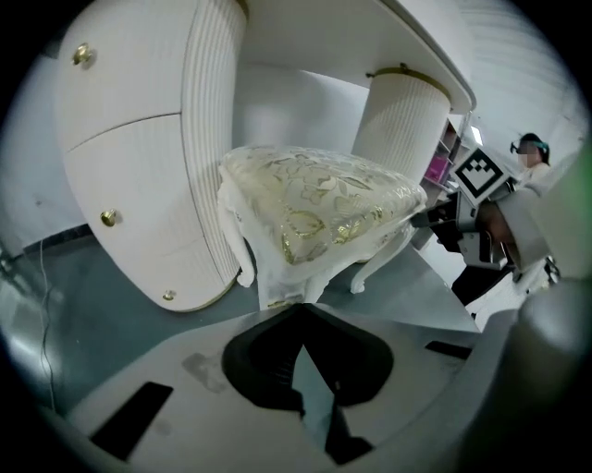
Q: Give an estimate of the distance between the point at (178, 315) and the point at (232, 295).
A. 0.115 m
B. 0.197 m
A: B. 0.197 m
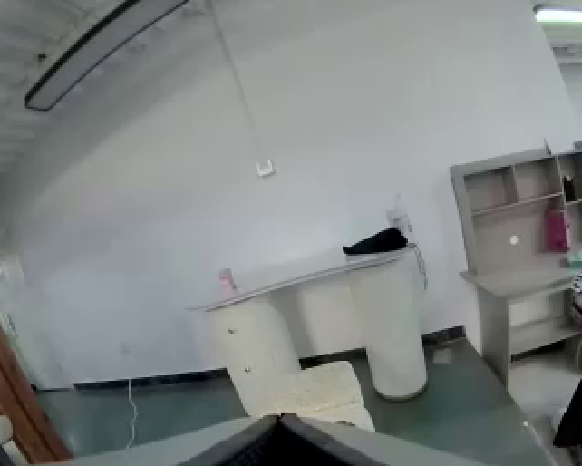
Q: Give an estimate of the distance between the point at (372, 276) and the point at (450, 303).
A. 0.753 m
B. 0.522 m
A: A. 0.753 m
